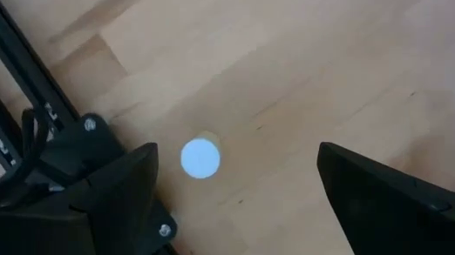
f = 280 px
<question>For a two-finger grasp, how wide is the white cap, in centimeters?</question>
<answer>It measures about 2.6 centimetres.</answer>
